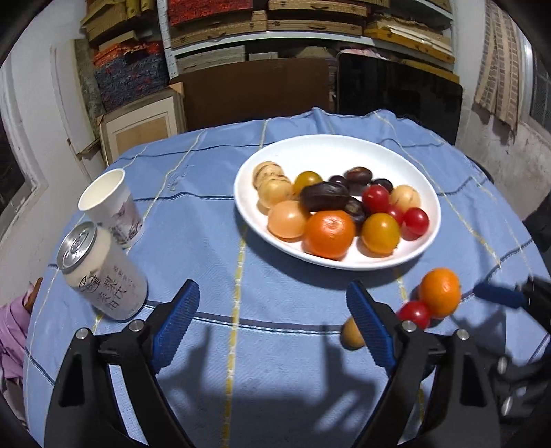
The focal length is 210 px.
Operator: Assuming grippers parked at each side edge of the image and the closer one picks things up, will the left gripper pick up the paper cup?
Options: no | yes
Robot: yes
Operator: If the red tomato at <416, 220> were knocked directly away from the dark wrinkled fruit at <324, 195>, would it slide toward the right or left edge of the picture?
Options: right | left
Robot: right
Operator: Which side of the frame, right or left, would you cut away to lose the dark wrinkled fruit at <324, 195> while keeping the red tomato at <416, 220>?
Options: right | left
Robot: left
